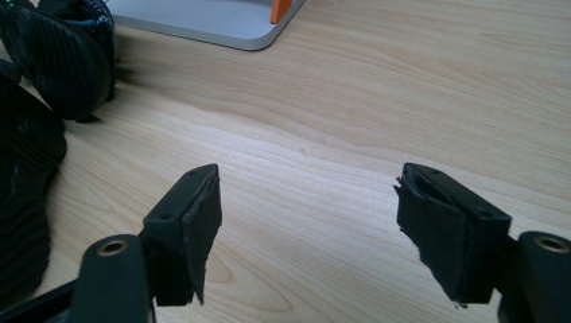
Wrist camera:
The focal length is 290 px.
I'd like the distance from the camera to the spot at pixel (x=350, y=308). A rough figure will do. I'd estimate 16 cm.
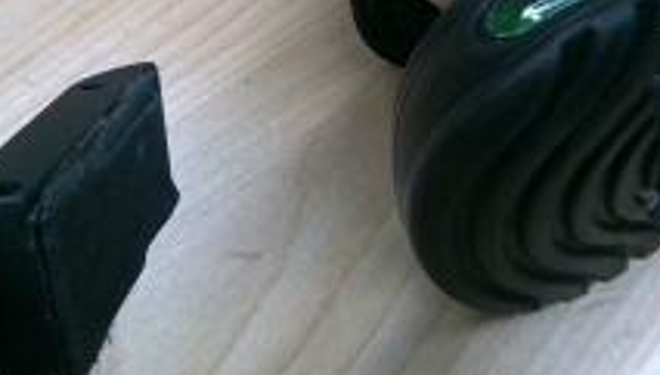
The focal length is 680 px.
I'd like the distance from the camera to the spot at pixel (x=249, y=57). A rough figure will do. I'd estimate 17 cm.
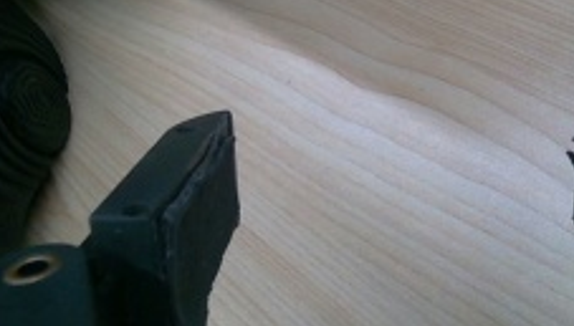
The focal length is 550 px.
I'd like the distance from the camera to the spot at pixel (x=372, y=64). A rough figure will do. I'd estimate 22 cm.
